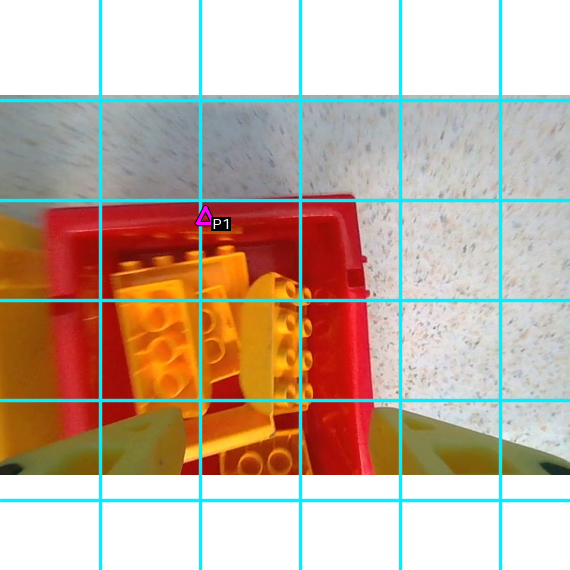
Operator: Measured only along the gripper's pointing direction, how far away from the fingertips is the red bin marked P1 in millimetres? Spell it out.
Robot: Seventy millimetres.
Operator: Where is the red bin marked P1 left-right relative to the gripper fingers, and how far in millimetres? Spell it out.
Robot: Twenty-seven millimetres to the left.
